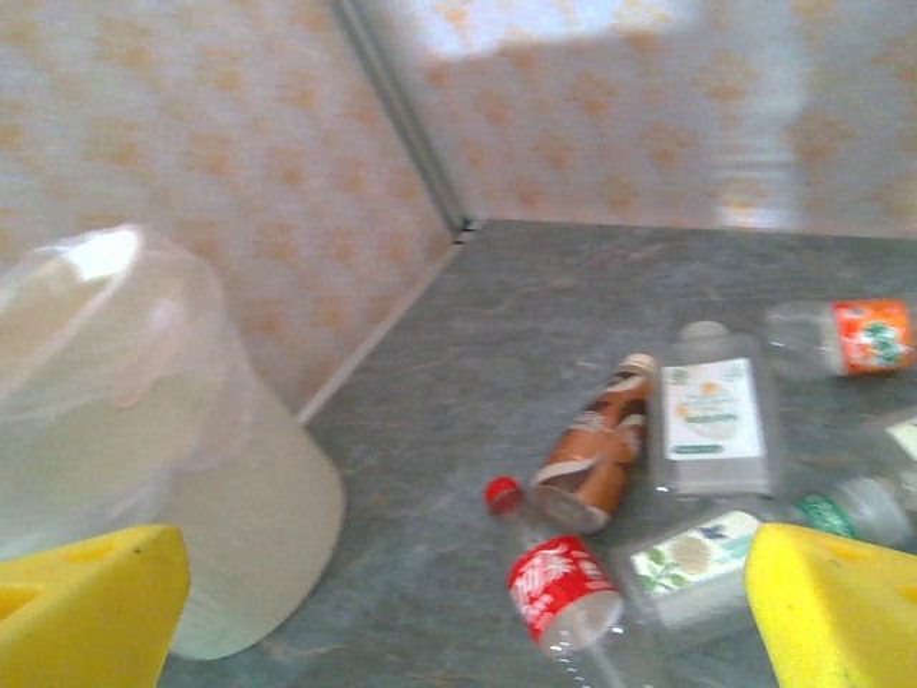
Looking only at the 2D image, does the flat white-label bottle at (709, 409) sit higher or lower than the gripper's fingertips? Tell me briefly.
In the 2D image, the flat white-label bottle at (709, 409) appears higher than the gripper's fingertips.
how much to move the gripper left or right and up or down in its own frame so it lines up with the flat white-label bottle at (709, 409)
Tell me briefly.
Go 17.6 cm right and 14.8 cm down.
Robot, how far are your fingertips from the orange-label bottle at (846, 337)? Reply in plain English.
Distance from the fingertips to the orange-label bottle at (846, 337): 40.9 cm.
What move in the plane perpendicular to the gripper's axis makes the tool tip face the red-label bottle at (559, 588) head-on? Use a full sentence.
To center the red-label bottle at (559, 588) on the tool axis, the gripper moves 5.8 cm right and 21.6 cm down.
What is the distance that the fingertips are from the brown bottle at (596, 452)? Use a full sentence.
The distance separating the brown bottle at (596, 452) from the fingertips is 33.2 cm.
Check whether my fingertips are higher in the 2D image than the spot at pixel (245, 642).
Yes.
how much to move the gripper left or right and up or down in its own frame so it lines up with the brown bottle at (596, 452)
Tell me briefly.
The gripper should go 9.6 cm right and 18.0 cm down.
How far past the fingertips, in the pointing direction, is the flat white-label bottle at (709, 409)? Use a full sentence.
To be level with the flat white-label bottle at (709, 409), the gripper must still advance 27.0 cm.
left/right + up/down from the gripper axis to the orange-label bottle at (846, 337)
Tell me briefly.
Move 27.2 cm right and 10.0 cm down.
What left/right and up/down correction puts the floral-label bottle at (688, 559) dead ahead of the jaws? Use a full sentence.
Centering the claw on the floral-label bottle at (688, 559) means moving it 13.2 cm right and 18.8 cm down.
